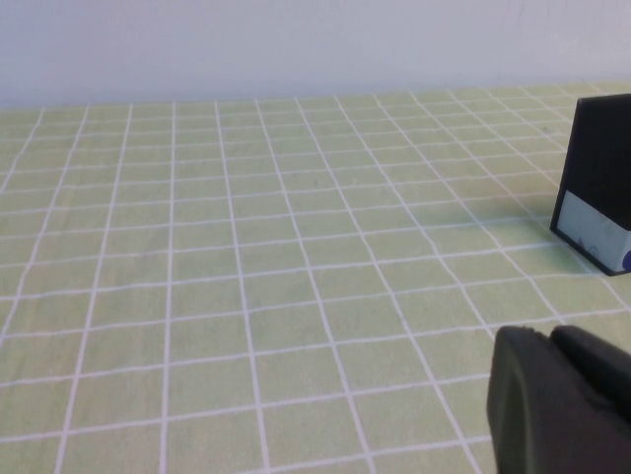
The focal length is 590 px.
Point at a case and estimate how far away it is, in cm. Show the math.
Pixel: (601, 187)
Endpoints: (590, 98), (590, 260)
Apparent size = 260 - 98 = 162 px
Actual size: about 11.6 cm
Depth = focal length * actual size / apparent size = 590 * 11.6 / 162 = 42.2 cm
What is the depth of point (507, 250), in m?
0.454
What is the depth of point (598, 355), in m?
0.091
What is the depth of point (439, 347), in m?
0.361
